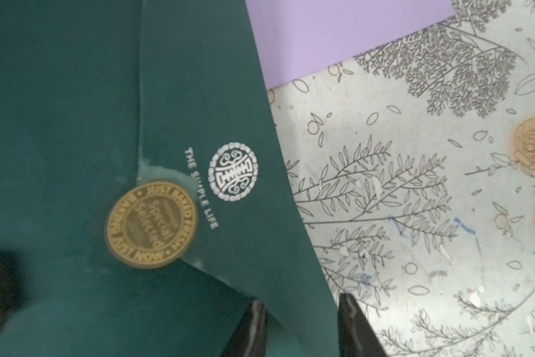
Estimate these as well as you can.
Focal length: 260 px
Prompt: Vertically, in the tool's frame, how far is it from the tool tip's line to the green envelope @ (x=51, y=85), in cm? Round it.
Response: It's 7 centimeters up.

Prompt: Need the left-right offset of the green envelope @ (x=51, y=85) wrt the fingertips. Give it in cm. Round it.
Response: 6 centimeters to the left, more or less.

